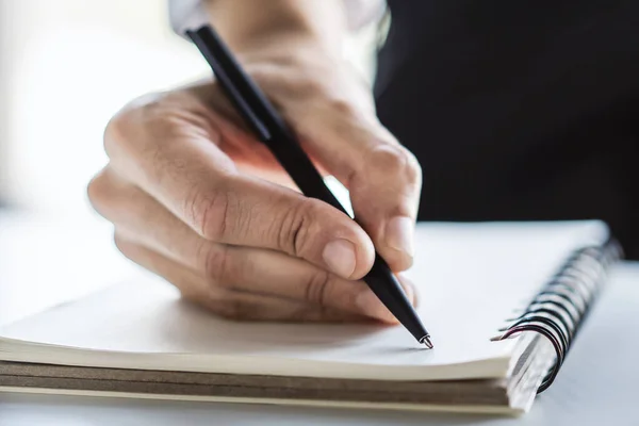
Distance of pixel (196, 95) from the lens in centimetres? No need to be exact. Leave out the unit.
40

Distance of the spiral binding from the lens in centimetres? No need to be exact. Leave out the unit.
36

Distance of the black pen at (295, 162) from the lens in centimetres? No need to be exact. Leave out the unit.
38

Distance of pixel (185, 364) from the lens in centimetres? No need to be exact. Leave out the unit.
32

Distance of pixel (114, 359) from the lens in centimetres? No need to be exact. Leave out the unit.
33

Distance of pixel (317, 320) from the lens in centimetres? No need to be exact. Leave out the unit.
36

